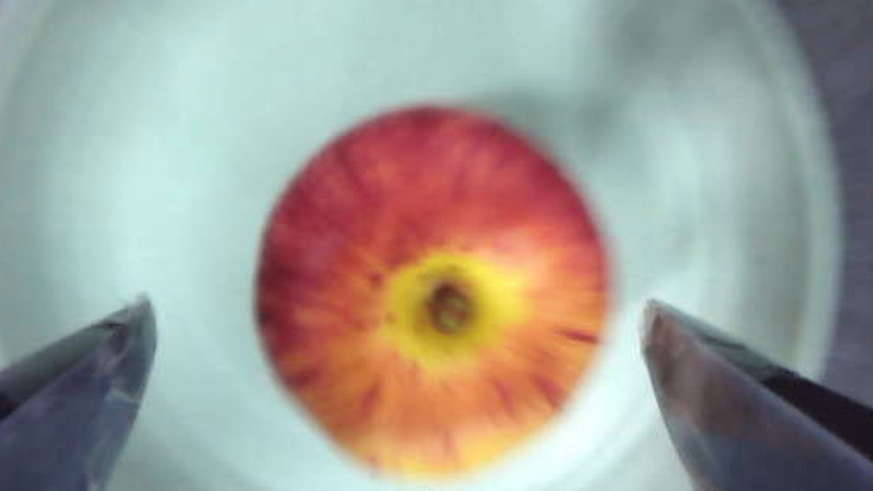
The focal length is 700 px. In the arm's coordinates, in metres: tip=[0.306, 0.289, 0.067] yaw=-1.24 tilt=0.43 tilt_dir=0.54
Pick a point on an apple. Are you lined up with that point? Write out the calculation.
Apple: at (432, 288)
Spot straight below the gripper: (402, 319)
Error right in the image ~ 0.007 m
Error up in the image ~ 0.007 m
Image right, in the arm's axes = (cos(yaw), sin(yaw)) = (cos(-1.24), sin(-1.24)) = (0.325, -0.946)
Image up, in the arm's axes = (-sin(yaw), cos(yaw)) = (0.946, 0.325)
Move = error right * image right + error up * image up = 0.007 * (0.325, -0.946) + 0.007 * (0.946, 0.325) = (0.009, -0.004) m
Target = tip + move = (0.306, 0.289) + (0.009, -0.004) = (0.315, 0.285) m
Distance to move = sqrt(0.009**2 + (-0.004)**2) = 0.010 m
Lined up (within 0.02 m)? 0.010 < 0.02, so yes
